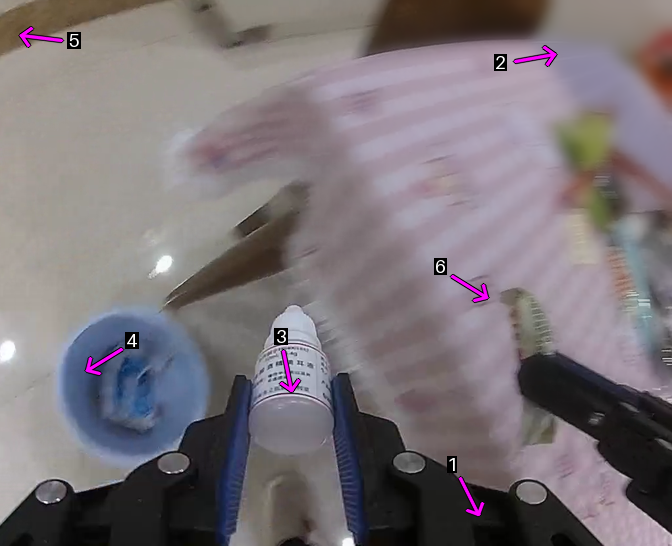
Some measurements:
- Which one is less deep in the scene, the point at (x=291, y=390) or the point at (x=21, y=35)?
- The point at (x=291, y=390)
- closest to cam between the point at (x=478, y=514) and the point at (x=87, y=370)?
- The point at (x=478, y=514)
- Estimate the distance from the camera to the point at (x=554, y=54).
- 0.485 m
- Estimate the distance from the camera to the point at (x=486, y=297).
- 0.255 m
